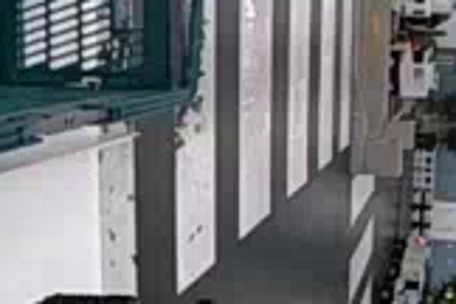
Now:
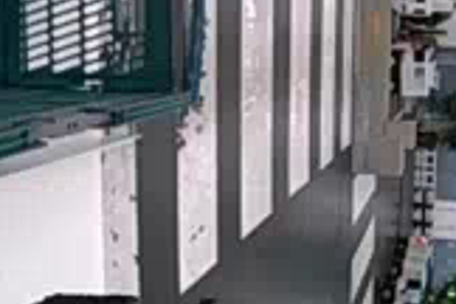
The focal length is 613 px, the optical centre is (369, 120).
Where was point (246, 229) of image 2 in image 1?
[244, 229]
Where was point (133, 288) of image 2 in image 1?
[131, 288]
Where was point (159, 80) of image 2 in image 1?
[157, 77]
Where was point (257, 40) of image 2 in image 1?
[256, 40]
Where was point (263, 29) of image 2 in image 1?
[262, 29]
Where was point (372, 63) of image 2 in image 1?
[371, 63]
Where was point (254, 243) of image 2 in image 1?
[252, 243]
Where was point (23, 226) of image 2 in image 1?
[20, 224]
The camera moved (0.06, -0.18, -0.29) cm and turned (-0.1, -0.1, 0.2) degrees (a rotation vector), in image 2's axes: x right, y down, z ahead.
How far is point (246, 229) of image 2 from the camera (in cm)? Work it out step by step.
Same point in image 1: (244, 229)
Lens distortion: small
Corrected for the turn = (244, 229) rotated by (0.1, 0.1, -0.2) degrees = (246, 228)
Disparity in y = 228 − 229 = -1 px, too small to triangulate
Depth by eye ≈ 332.5 cm
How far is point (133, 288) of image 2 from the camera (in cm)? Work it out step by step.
Same point in image 1: (131, 288)
Lens distortion: small
Corrected for the turn = (131, 288) rotated by (0.1, 0.1, -0.2) degrees = (133, 288)
Disparity in x = 133 − 133 = 0 px, too small to triangulate
Depth by eye ≈ 216.4 cm
